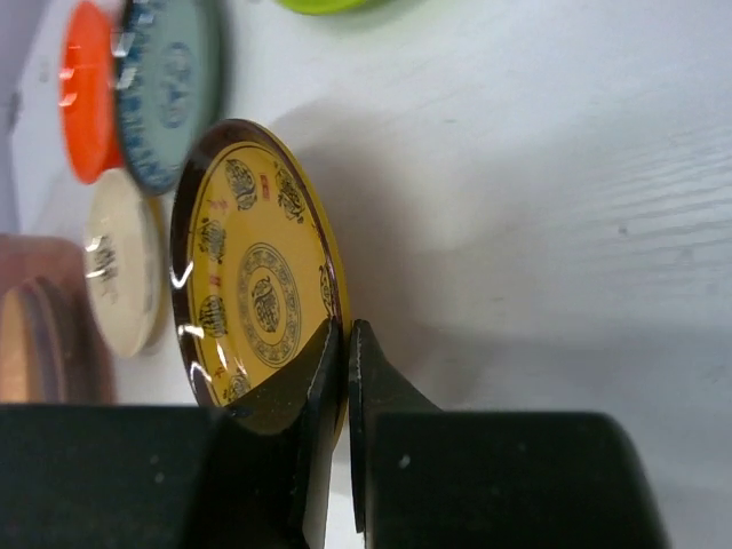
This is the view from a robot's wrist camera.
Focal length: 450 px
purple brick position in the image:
not visible
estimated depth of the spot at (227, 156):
19.3 cm
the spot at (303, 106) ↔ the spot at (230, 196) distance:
5.4 cm
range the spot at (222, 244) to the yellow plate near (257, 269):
3.1 cm
